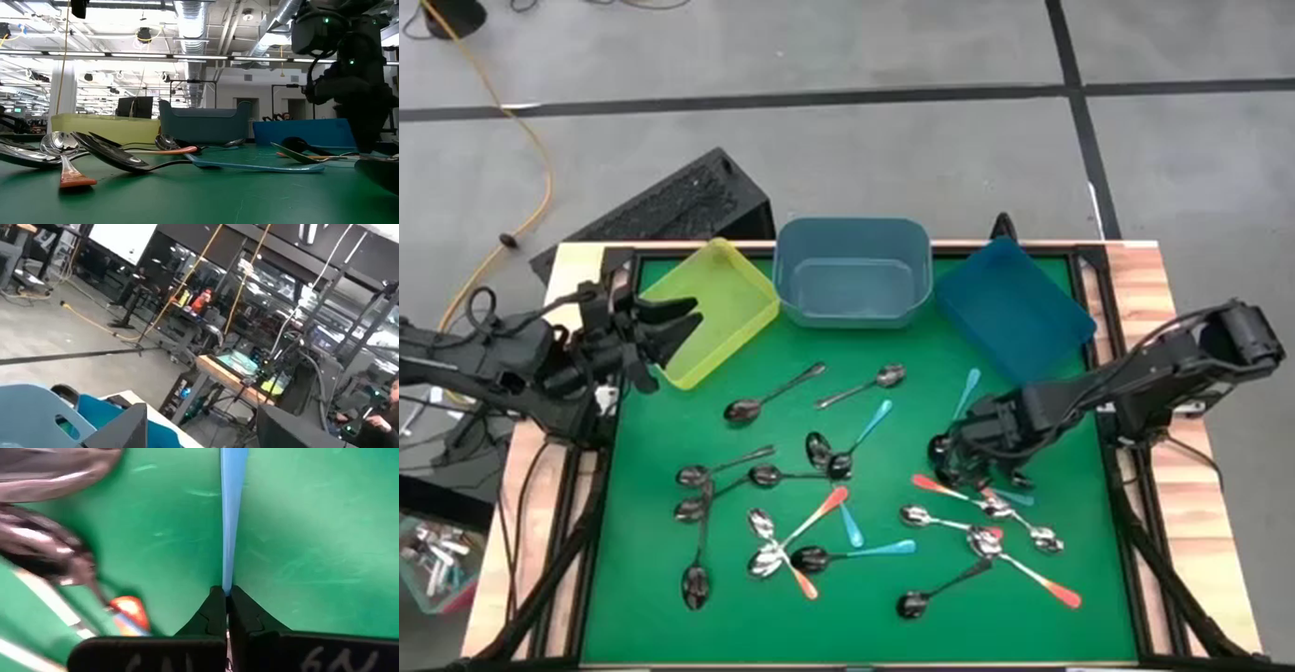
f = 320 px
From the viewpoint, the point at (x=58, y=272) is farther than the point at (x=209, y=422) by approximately 2.0 m.
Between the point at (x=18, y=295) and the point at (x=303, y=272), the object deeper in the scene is the point at (x=303, y=272).
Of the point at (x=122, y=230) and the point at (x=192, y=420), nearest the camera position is the point at (x=192, y=420).
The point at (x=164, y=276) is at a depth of 4.0 m.
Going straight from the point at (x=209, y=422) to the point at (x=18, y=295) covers 2.6 m.
